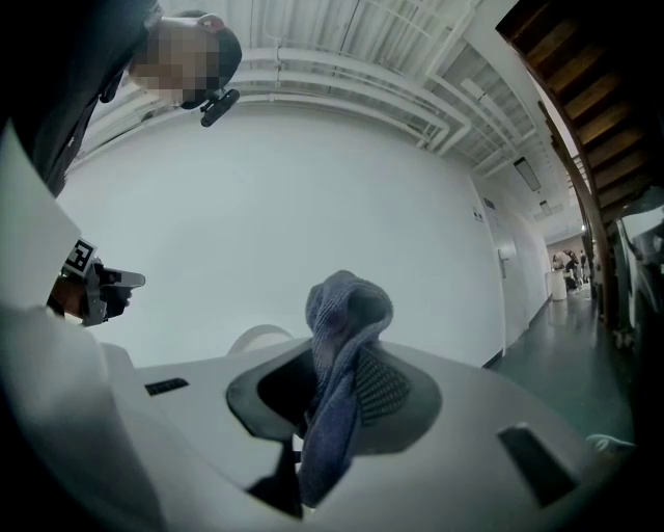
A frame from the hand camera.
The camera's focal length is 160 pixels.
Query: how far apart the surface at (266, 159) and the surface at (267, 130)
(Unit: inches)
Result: 12.3in
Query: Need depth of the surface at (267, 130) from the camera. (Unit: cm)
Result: 84.1cm
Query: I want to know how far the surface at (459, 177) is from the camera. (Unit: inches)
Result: 52.1in
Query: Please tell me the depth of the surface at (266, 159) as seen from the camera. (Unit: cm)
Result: 78.2cm
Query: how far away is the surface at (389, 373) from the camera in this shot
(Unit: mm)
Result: 64mm
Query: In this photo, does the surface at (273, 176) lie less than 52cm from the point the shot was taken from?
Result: No
